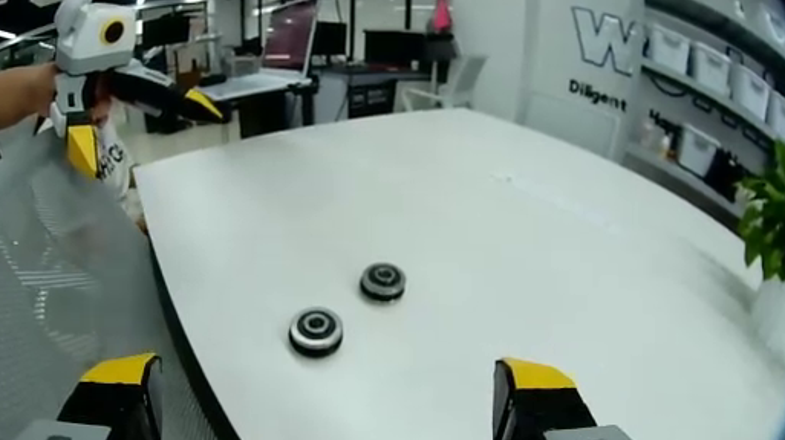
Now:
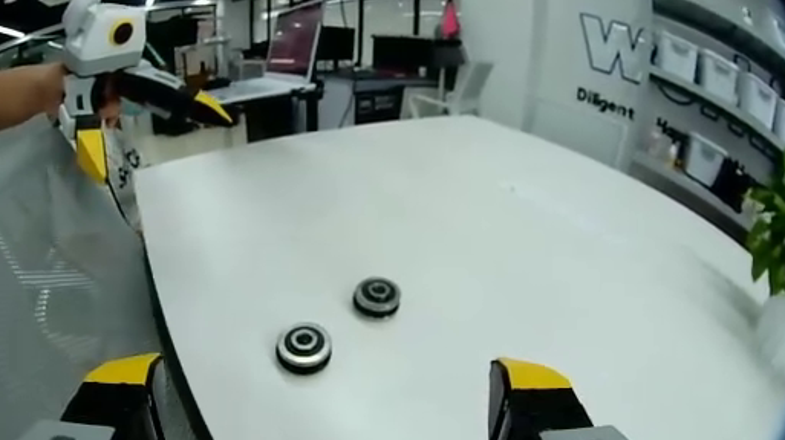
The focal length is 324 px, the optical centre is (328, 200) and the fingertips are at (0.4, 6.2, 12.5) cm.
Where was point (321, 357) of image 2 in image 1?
[332, 341]
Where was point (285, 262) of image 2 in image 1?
[290, 251]
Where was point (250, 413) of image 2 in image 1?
[265, 396]
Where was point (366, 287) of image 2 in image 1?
[372, 272]
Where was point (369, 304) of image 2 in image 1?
[376, 288]
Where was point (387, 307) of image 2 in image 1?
[394, 291]
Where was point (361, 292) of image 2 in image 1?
[368, 277]
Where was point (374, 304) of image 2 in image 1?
[380, 288]
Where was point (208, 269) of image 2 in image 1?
[215, 260]
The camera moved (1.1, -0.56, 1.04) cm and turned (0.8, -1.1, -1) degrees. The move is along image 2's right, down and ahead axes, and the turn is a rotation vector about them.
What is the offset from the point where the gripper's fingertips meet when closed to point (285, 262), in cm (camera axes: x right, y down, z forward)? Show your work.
Same point in image 1: (290, 251)
Lens distortion: too large to triangulate
Estimated depth ≈ 34.7 cm
Right of the camera ≈ -4.7 cm
Down from the camera ≈ 6.8 cm
From the fingertips = (right, down, depth) - fingertips = (-4.7, 6.8, 34.7) - (0.4, 6.2, 12.5) = (-5.1, 0.6, 22.2) cm
If I closed now, would that point be between the fingertips? no
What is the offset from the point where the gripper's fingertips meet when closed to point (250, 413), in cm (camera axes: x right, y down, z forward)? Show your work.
Same point in image 1: (265, 396)
Lens distortion: too large to triangulate
Estimated depth ≈ 18.7 cm
Right of the camera ≈ -5.5 cm
Down from the camera ≈ 15.0 cm
From the fingertips = (right, down, depth) - fingertips = (-5.5, 15.0, 18.7) - (0.4, 6.2, 12.5) = (-5.9, 8.8, 6.2) cm
If I closed now, would that point be between the fingertips? no
